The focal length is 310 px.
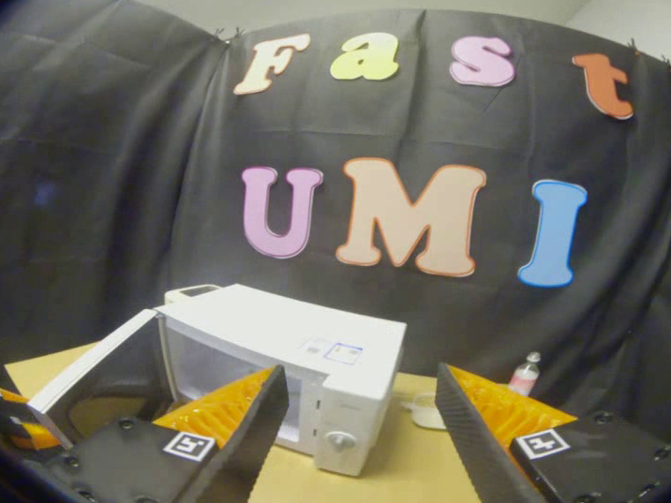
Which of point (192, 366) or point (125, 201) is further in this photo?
point (125, 201)

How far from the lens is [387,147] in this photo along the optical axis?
0.77 metres

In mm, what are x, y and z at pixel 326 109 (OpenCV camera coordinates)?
(-36, -489, 825)

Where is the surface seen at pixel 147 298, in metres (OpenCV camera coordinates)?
(-0.726, 0.206, 0.986)

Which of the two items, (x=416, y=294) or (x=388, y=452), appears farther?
(x=416, y=294)

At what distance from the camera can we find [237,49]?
0.96 m

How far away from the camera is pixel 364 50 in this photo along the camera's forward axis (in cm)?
76.2

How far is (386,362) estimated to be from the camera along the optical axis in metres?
0.43

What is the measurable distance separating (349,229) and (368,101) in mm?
433

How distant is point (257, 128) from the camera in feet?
3.03

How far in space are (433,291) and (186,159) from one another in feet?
3.46

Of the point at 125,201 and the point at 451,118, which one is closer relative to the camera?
the point at 451,118

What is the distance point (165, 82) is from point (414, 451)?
151.6 cm

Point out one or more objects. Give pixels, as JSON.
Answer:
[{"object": "worktop", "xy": [410, 471]}]

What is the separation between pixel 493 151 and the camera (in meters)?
0.67

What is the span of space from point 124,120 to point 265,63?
0.60 m

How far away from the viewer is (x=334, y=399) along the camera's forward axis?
0.34m

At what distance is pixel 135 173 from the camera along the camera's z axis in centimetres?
91.9
